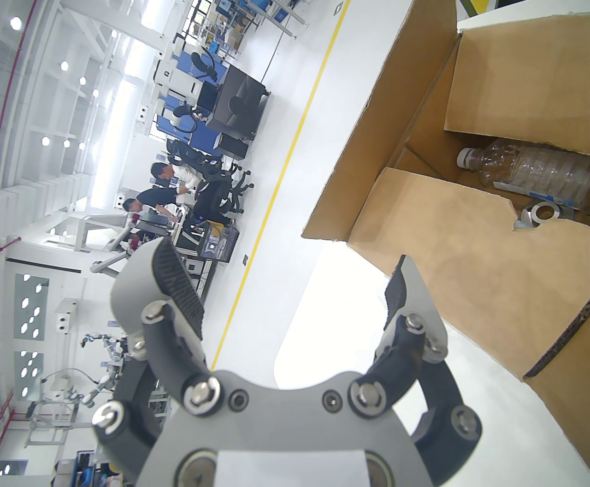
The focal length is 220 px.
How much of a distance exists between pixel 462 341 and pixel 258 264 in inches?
80.55

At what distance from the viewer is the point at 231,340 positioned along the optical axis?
2.432 m

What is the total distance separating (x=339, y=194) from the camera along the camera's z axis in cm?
26.6

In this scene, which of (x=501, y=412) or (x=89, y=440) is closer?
(x=501, y=412)

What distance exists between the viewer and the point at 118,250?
355.5cm

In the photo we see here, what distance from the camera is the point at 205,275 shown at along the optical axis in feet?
11.361

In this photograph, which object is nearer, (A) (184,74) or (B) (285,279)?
(B) (285,279)

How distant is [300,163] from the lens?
2.054 meters

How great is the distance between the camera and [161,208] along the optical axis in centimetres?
330.6

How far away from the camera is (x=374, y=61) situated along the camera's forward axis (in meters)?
1.504

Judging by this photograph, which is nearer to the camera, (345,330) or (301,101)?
(345,330)

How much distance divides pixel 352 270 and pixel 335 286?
0.208ft

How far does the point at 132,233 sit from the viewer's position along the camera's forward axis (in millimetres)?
3378

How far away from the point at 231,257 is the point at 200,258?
0.646m

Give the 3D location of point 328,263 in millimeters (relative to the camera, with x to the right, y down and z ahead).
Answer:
(108, 44, 582)

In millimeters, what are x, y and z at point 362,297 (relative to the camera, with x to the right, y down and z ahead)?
(161, 111, 473)

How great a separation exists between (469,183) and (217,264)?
343.0 centimetres

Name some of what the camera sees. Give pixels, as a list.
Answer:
- clear plastic bottle (529, 169)
- small metal ring (546, 211)
